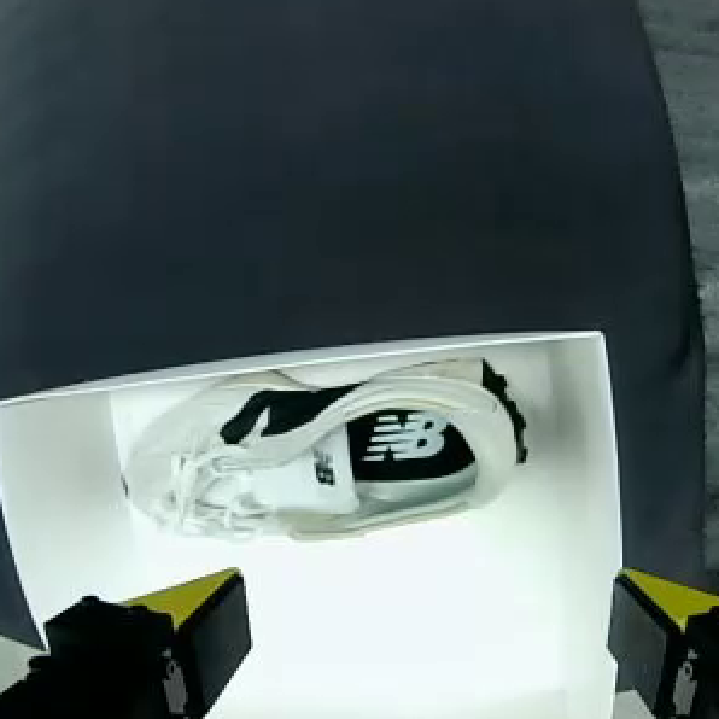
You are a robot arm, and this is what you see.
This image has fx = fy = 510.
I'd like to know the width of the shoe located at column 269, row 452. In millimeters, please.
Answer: 89
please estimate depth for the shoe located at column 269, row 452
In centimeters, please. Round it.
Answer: 29
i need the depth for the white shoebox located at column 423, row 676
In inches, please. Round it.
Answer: 15
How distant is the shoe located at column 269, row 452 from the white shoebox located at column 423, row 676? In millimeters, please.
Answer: 239
